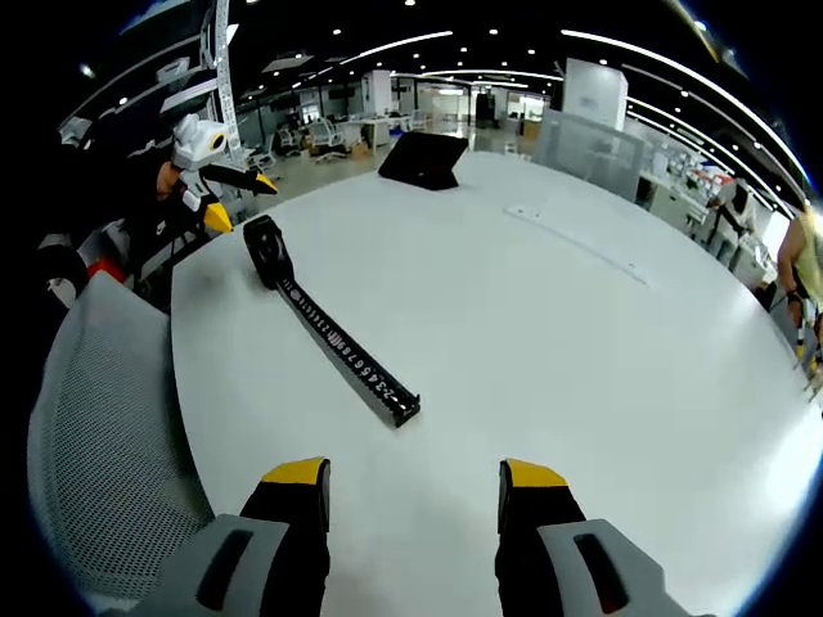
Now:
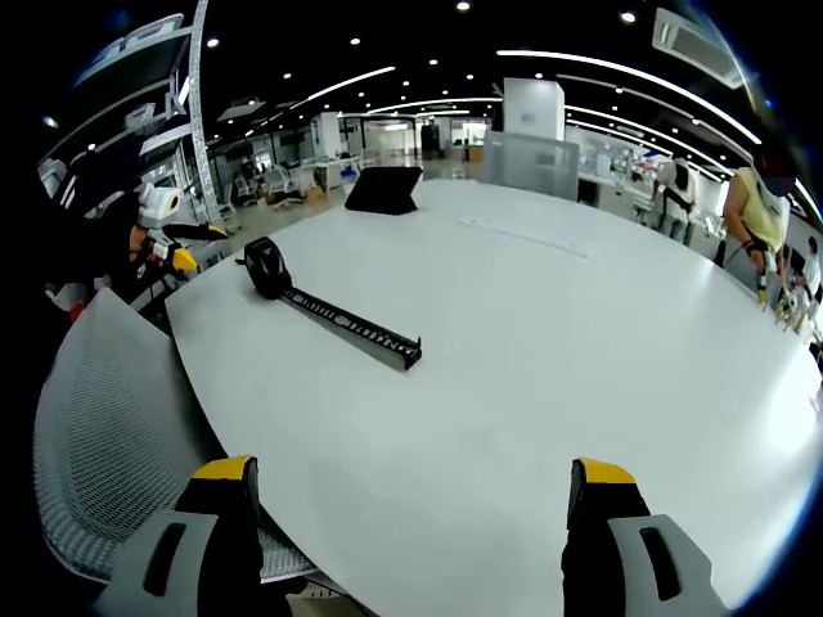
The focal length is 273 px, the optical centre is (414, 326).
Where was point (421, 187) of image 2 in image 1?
[466, 160]
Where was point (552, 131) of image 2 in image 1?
[611, 120]
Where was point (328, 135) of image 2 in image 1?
[379, 93]
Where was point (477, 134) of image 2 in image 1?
[534, 110]
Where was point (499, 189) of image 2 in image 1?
[550, 173]
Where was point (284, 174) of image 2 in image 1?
[330, 128]
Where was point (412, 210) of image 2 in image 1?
[451, 186]
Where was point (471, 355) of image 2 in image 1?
[479, 419]
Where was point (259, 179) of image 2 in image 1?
[303, 130]
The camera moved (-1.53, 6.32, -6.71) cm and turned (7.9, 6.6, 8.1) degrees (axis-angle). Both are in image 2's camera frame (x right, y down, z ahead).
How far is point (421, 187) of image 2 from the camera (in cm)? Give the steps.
In image 1: (466, 160)
Lens distortion: too large to triangulate
Depth ≈ 88.4 cm
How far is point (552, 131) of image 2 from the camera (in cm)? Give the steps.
In image 1: (611, 120)
Lens distortion: too large to triangulate
Depth ≈ 362.9 cm
